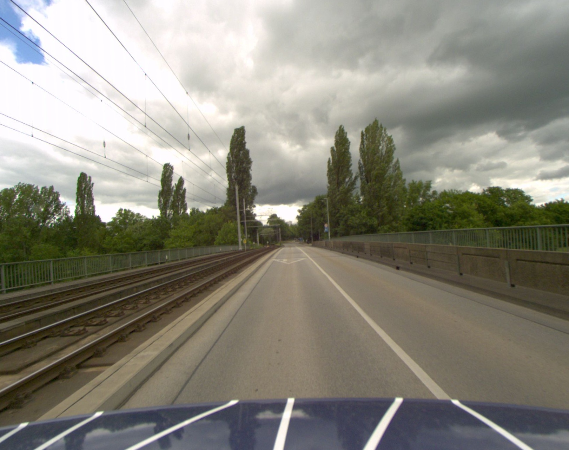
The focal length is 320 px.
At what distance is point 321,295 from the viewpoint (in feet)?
28.9

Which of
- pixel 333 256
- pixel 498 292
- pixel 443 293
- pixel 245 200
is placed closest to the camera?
pixel 498 292

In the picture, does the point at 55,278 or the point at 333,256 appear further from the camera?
the point at 333,256

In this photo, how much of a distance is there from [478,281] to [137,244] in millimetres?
81533

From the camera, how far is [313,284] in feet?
36.5

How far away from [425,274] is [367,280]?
1.94 meters

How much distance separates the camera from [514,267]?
21.4 feet

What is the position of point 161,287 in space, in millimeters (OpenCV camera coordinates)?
(-4642, 2365, 12179)

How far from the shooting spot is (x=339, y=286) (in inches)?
405

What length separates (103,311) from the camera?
8.30 m

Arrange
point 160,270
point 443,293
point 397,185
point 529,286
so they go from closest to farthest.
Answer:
point 529,286, point 443,293, point 160,270, point 397,185

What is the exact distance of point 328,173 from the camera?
249 feet

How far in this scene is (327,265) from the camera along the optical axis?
1803cm

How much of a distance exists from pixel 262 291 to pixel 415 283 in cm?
489

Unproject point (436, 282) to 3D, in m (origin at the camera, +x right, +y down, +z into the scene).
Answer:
(4.58, 1.73, 9.41)

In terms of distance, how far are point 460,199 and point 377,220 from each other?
26983mm

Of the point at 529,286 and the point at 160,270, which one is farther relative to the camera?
the point at 160,270

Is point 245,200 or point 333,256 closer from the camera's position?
point 333,256

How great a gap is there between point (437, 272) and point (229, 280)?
7963 millimetres

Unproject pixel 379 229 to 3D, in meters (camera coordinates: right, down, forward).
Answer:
(20.47, 0.96, 67.67)

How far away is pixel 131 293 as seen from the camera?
9878 millimetres

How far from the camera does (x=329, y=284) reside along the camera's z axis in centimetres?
1087

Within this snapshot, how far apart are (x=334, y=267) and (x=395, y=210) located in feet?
179
